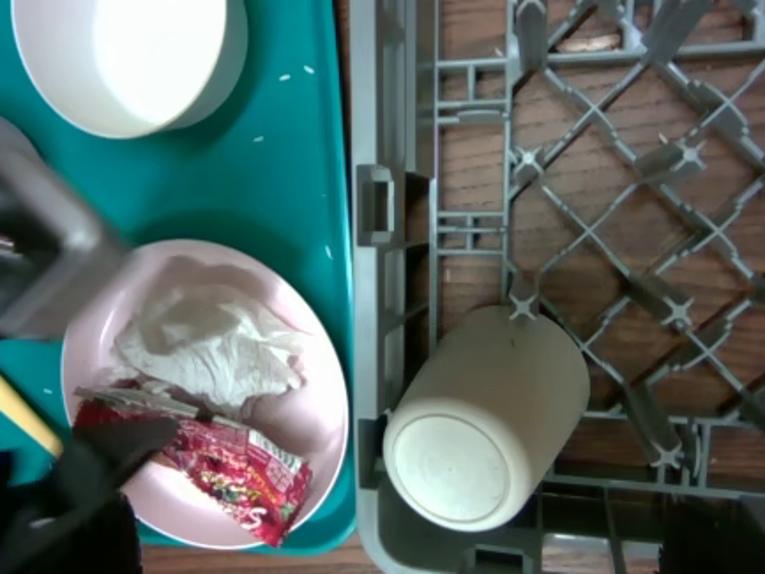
Does a 50 mm forward stroke of the gripper leave the fingertips short of the small white cup located at (x=483, y=417)?
Yes
is the small white cup located at (x=483, y=417) right of the gripper?
Yes
Going by the photo, to move the grey dish rack located at (x=721, y=177) to where the small white cup located at (x=483, y=417) is, would you go right or left?
Left
